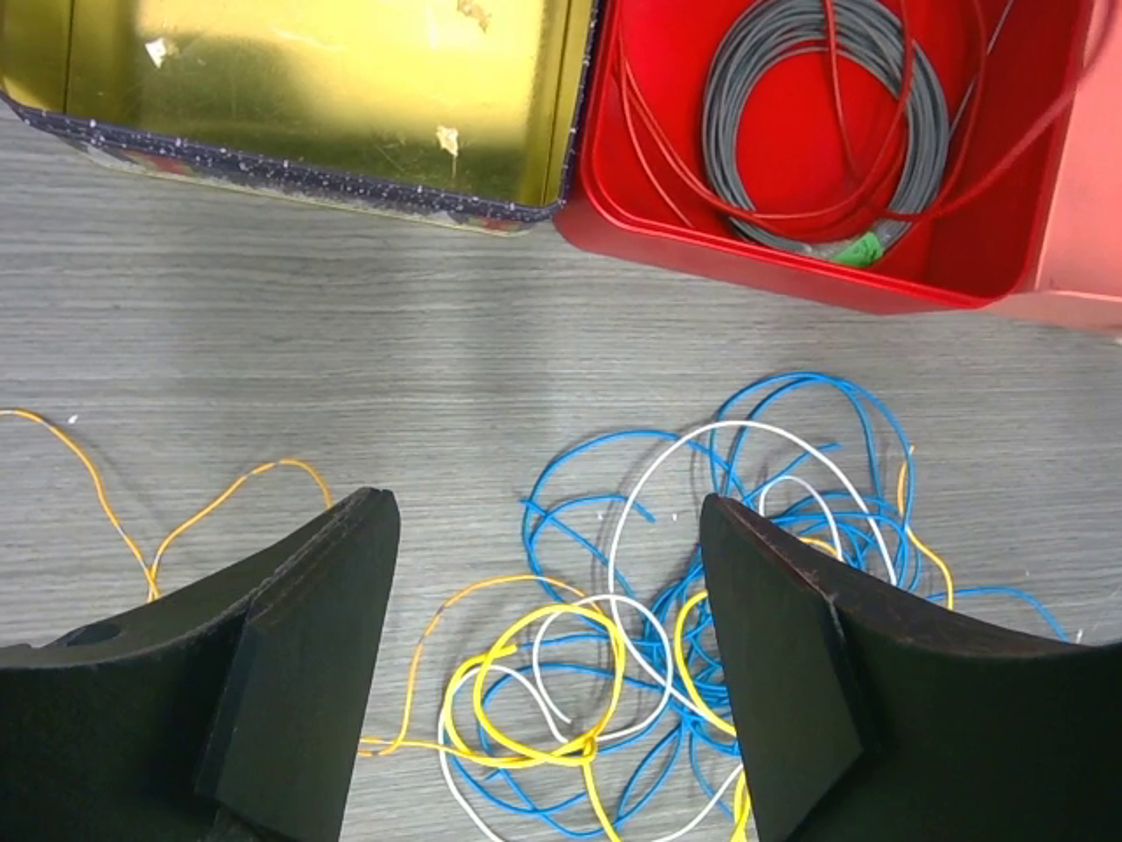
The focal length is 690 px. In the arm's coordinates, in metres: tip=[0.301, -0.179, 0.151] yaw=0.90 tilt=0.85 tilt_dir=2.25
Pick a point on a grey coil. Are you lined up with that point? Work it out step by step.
Grey coil: at (730, 132)
Going straight down, the gripper lands at: (470, 450)
Gap right in the image ≈ 0.106 m
Gap up in the image ≈ 0.130 m
Image right, in the arm's axes = (cos(yaw), sin(yaw)) = (cos(0.90), sin(0.90)) = (0.622, 0.783)
Image up, in the arm's axes = (-sin(yaw), cos(yaw)) = (-0.783, 0.622)
Move = gap right × image right + gap up × image up = 0.106 × (0.622, 0.783) + 0.130 × (-0.783, 0.622) = (-0.036, 0.164) m
New position = tip + move = (0.301, -0.179) + (-0.036, 0.164) = (0.265, -0.015) m
Distance to move = √((-0.036)² + 0.164²) = 0.168 m
Lined up (within 0.02 m)? 0.168 ≥ 0.02, so no
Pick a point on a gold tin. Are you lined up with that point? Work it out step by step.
Gold tin: at (316, 88)
Going straight down, the gripper lands at: (470, 450)
Gap right in the image ≈ -0.056 m
Gap up in the image ≈ 0.135 m
Image right, in the arm's axes = (cos(yaw), sin(yaw)) = (cos(0.90), sin(0.90)) = (0.622, 0.783)
Image up, in the arm's axes = (-sin(yaw), cos(yaw)) = (-0.783, 0.622)
Move = gap right × image right + gap up × image up = -0.056 × (0.622, 0.783) + 0.135 × (-0.783, 0.622) = (-0.141, 0.040) m
New position = tip + move = (0.301, -0.179) + (-0.141, 0.040) = (0.160, -0.139) m
Distance to move = √((-0.141)² + 0.040²) = 0.147 m
Lined up (within 0.02 m)? 0.147 ≥ 0.02, so no
